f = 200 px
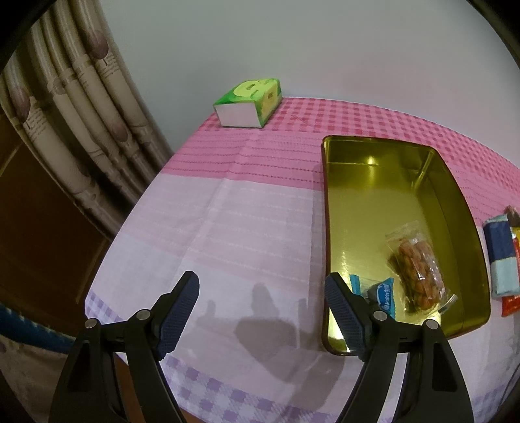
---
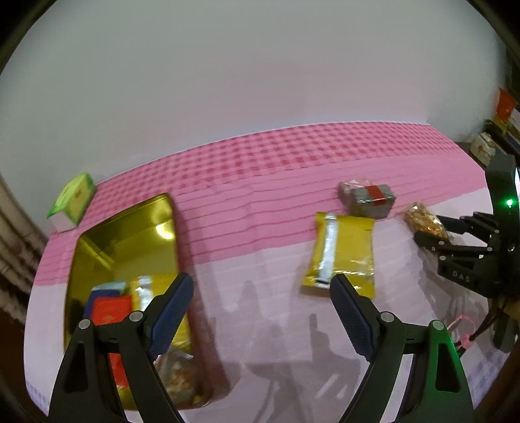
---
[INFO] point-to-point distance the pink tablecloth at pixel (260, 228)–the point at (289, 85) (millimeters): 316
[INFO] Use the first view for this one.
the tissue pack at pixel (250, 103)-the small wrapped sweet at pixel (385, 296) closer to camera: small wrapped sweet
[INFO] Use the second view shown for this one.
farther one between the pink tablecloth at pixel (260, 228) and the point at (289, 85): point at (289, 85)
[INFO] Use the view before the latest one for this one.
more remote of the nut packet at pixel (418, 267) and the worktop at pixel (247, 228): worktop
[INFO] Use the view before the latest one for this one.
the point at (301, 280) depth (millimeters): 185
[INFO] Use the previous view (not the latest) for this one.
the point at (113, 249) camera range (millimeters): 253
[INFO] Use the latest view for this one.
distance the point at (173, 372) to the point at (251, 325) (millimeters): 84
